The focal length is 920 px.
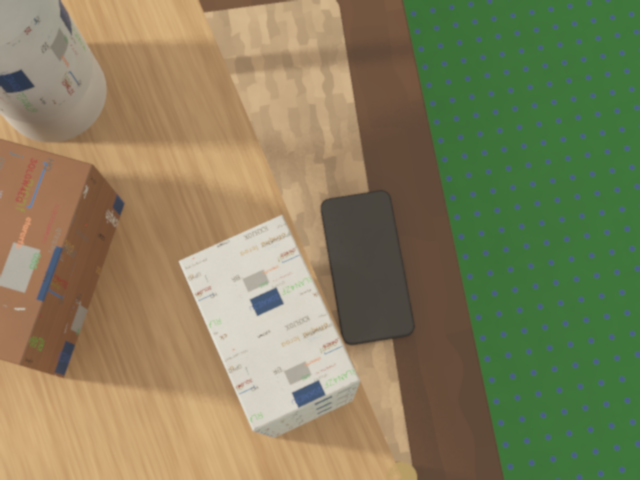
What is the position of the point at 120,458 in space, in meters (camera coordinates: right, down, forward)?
(-0.131, 0.144, 0.606)

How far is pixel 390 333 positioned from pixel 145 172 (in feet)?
1.24

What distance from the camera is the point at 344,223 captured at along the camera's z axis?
967 mm

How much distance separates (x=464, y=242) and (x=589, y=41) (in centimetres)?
46.9

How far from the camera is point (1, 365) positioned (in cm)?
62.1

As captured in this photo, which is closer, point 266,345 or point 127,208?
point 266,345

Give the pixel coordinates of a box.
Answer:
(271,328)

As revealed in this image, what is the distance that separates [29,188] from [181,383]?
16.3cm

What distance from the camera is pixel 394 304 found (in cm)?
94.7

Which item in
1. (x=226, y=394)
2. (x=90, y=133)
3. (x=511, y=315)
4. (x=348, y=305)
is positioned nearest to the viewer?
(x=226, y=394)

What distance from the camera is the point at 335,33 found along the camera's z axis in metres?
1.03

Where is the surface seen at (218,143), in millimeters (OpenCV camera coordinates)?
(-72, -69, 656)

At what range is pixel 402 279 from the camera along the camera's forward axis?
95.3 cm

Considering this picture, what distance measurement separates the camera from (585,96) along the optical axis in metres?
1.74

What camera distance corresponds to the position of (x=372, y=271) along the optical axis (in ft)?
3.13

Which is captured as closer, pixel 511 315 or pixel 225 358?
pixel 225 358

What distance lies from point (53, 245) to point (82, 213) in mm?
29

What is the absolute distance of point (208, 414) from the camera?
61.2 cm
